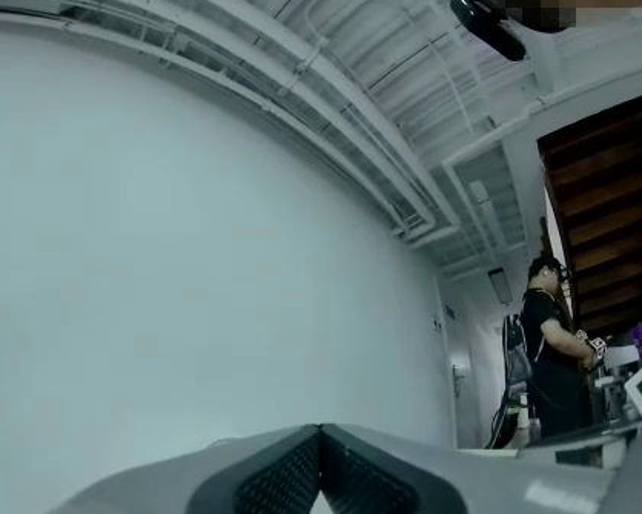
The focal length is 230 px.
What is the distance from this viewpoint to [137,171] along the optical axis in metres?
0.684

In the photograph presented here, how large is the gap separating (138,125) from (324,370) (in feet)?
4.166

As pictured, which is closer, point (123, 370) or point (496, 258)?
point (123, 370)

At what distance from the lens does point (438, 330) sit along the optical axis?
198.6cm

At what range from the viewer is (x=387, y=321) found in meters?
1.369

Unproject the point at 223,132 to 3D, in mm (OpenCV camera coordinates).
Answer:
(-478, -647, 1089)

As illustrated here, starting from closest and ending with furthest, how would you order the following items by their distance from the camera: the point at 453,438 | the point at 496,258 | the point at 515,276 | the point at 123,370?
the point at 123,370
the point at 453,438
the point at 496,258
the point at 515,276

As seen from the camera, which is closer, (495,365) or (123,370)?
(123,370)

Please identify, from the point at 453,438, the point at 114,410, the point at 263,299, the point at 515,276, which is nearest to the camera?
the point at 114,410

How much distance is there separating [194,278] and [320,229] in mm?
752

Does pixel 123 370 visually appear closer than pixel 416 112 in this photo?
Yes

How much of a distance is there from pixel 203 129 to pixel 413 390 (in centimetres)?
189.0

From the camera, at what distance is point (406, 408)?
44.44 inches

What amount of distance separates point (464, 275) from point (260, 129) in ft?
9.233

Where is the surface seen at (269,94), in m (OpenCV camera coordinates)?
(-0.282, -0.958, 1.241)

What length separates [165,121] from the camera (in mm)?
861

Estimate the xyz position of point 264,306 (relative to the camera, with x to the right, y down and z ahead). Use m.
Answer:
(-0.204, 0.175, 0.806)

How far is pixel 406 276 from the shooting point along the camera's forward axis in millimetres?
1869

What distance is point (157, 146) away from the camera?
78.3 centimetres

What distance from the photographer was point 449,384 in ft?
5.713

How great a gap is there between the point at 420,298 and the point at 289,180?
4.733 ft

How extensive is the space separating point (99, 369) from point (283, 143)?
1.464 metres

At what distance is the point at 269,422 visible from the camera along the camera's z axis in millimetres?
597
